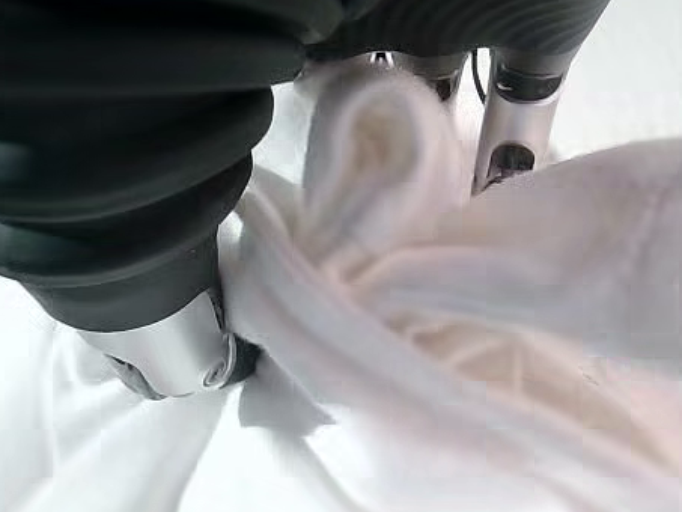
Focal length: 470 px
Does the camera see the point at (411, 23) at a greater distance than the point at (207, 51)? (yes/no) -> Yes
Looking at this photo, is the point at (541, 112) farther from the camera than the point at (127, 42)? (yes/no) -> Yes
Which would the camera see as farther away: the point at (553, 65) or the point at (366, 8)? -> The point at (553, 65)
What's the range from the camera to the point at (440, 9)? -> 70 millimetres
